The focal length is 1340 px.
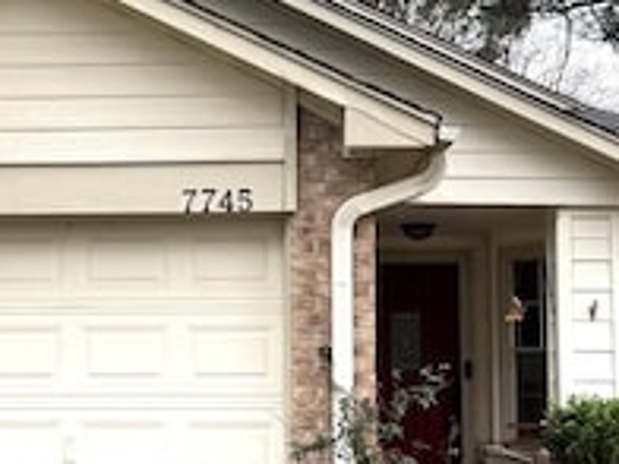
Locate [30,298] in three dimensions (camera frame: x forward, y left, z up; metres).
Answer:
(8.22, 1.75, -0.41)

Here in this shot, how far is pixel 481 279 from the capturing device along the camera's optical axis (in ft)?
40.6

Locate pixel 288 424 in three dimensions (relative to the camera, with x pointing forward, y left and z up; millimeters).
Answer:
(8088, 133, -1161)

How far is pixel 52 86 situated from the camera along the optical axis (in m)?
8.10

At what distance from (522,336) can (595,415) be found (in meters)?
3.41

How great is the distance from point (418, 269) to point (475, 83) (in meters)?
3.36

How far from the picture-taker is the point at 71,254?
827 centimetres

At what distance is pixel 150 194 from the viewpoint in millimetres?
8084

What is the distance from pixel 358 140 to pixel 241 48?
2.87 feet

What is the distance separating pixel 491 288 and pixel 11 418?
540 cm

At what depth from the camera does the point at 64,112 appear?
8094 millimetres

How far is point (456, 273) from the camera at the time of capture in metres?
12.6

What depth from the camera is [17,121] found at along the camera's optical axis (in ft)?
26.5

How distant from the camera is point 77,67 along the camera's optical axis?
8.13m

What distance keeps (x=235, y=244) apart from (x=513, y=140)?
2.68 m

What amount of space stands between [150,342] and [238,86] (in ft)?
5.48

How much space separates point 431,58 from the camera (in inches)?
391

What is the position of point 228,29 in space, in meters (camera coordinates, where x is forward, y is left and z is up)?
(7.86, 0.48, 1.19)
